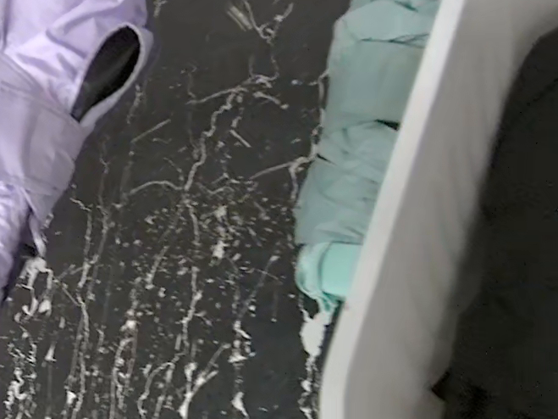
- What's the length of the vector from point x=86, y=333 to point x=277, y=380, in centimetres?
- Just about 12.4 centimetres.
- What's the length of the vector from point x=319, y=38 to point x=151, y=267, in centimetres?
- Just about 15.9 centimetres.
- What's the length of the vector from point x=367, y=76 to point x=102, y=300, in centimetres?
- Just about 18.7 centimetres.
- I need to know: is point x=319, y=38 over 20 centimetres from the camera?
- yes
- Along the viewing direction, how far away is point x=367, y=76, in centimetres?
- Around 31.0 centimetres.
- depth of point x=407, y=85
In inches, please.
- Its depth is about 12.0 inches.
